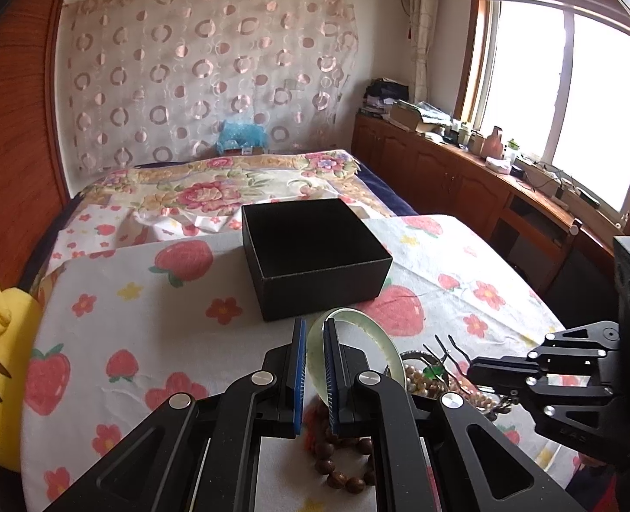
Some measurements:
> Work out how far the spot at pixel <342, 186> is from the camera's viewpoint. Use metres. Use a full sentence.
Seen from the camera, the spot at pixel <342, 186> lies at a depth of 1.23 m.
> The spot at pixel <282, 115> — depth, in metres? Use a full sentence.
The distance between the lens and the spot at pixel <282, 115> is 1.90 m.
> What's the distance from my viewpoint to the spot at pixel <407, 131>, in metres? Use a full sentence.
The image puts the spot at pixel <407, 131> at a depth of 1.63 m.
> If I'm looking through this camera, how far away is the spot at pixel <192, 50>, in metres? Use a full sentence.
The spot at pixel <192, 50> has a depth from the camera of 1.30 m.
